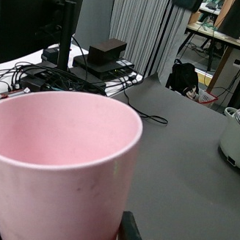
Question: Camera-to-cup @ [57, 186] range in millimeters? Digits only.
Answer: 94

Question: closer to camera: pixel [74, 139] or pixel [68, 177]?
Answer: pixel [68, 177]

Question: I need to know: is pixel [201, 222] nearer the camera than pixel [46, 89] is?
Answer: yes

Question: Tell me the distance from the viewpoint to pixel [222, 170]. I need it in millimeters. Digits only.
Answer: 932

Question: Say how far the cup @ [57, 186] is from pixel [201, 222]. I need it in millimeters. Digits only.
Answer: 705

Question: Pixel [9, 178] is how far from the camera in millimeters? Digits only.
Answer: 94

